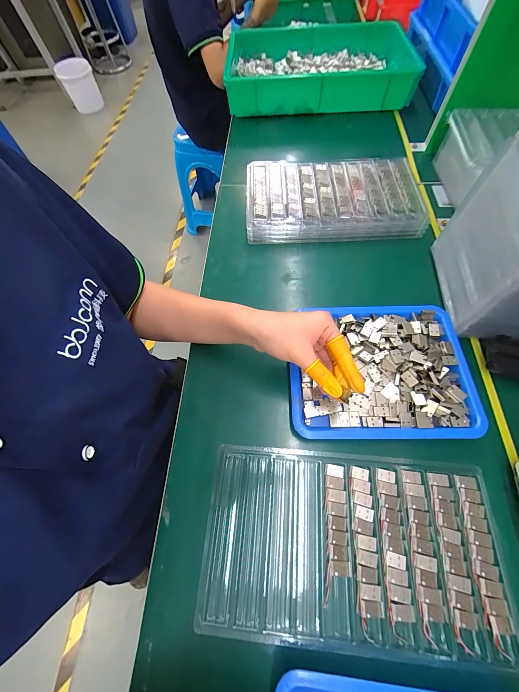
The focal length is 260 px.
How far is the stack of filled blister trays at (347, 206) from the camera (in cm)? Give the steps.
Opposite edges: (246, 202), (422, 199)
True span ≈ 31.5 cm
Span in pixels = sqrt((422 - 246)^2 + (202 - 199)^2) = 176 px
Distance from the camera = focal length * true span / span in pixels = 260 * 31.5 / 176 = 46.5 cm
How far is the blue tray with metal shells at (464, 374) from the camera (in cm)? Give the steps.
Opposite edges: (289, 381), (474, 381)
True span ≈ 23.6 cm
Span in pixels = 474 - 289 = 185 px
Distance from the camera = focal length * true span / span in pixels = 260 * 23.6 / 185 = 33.2 cm
